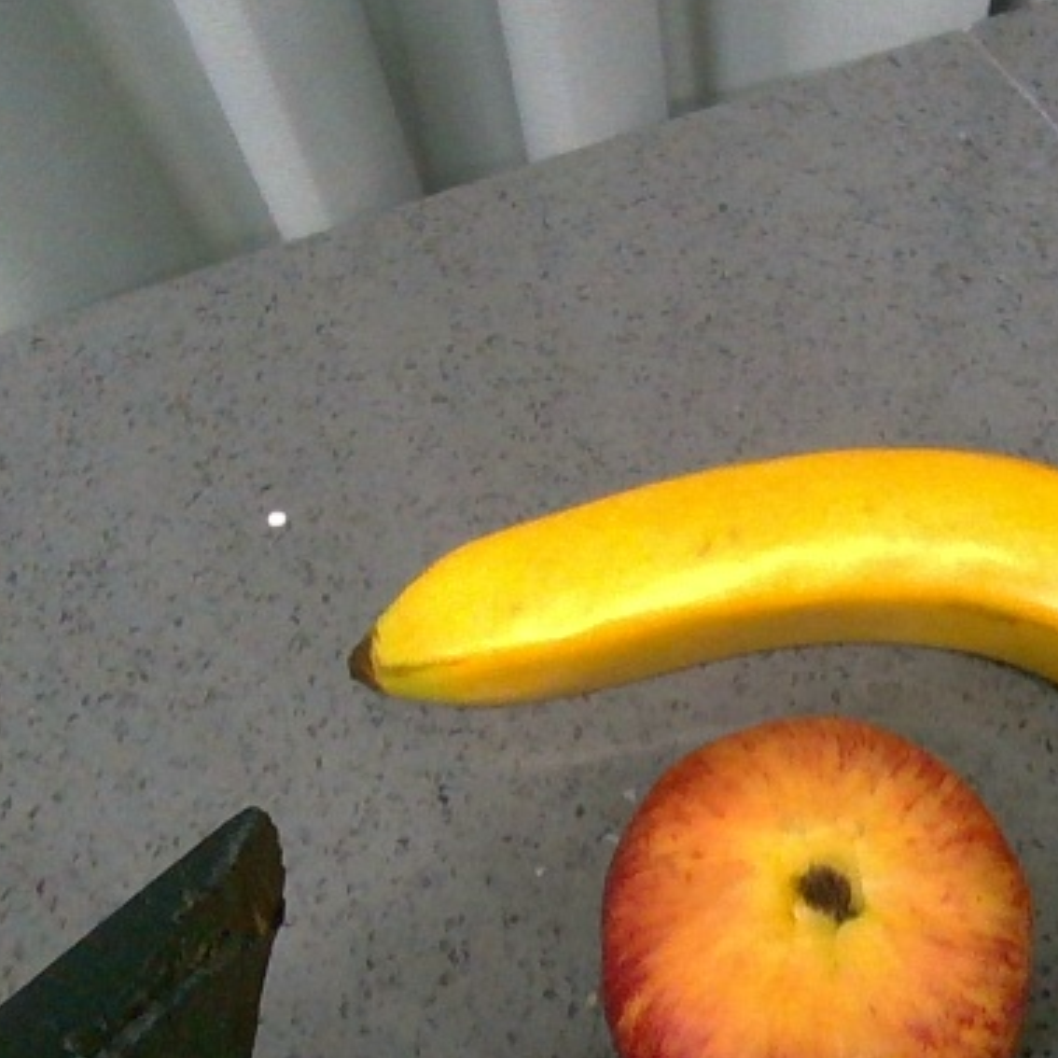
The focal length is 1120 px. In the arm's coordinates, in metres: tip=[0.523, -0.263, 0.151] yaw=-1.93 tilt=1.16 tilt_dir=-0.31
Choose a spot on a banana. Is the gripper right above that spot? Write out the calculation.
Banana: pixel (1039, 569)
Where the gripper would land: (730, 1006)
Gap right in the picture ≈ 0.060 m
Gap up in the picture ≈ 0.084 m
Picture right, in the arm's axes = (cos(yaw), sin(yaw)) = (cos(-1.93), sin(-1.93)) = (-0.352, -0.936)
Picture up, in the arm's axes = (-sin(yaw), cos(yaw)) = (0.936, -0.352)
Move = gap right × picture right + gap up × picture up = 0.060 × (-0.352, -0.936) + 0.084 × (0.936, -0.352) = (0.058, -0.086) m
Goal = tip + move = (0.523, -0.263) + (0.058, -0.086) = (0.581, -0.349) m
Distance to move = √(0.058² + (-0.086)²) = 0.104 m
Lined up (within 0.02 m)? 0.104 ≥ 0.02, so no
